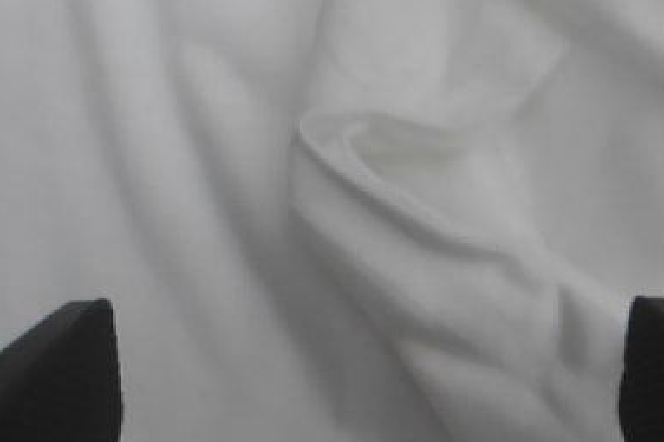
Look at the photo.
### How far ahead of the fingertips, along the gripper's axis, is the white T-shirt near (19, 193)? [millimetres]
~123 mm.

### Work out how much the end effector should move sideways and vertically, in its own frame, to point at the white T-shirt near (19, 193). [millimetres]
99 mm left; 30 mm down.

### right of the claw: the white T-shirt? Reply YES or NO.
NO.

